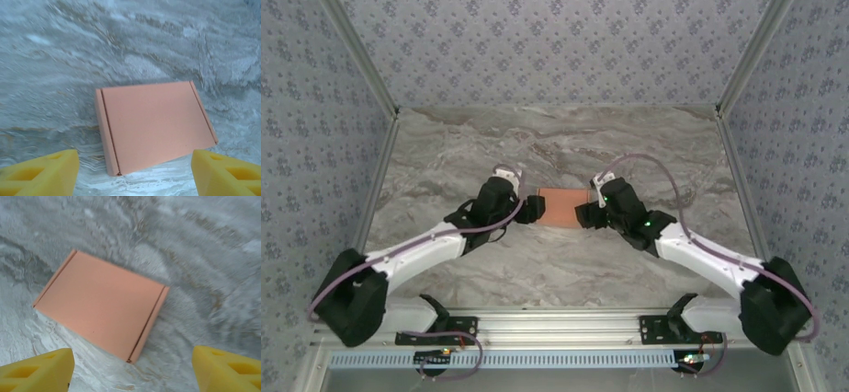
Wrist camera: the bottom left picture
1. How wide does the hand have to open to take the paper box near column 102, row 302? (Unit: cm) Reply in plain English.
The breadth of the paper box near column 102, row 302 is about 10.2cm.
